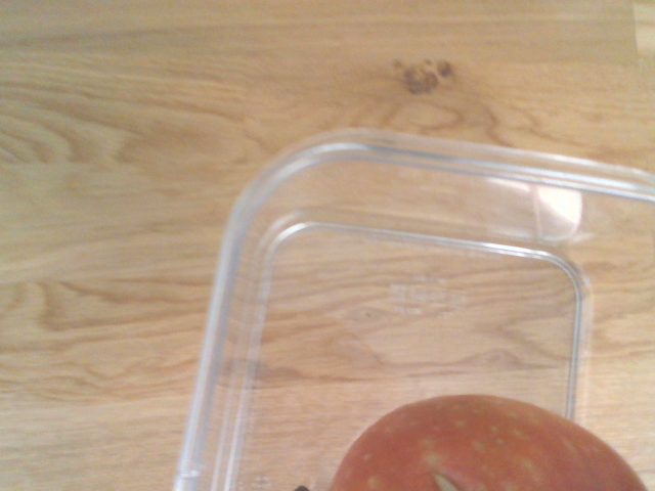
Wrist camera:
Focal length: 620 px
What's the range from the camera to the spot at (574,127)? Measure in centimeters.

around 31 cm

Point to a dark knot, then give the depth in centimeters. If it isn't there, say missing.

(422,77), 30 cm

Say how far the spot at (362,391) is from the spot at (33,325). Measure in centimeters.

around 14 cm

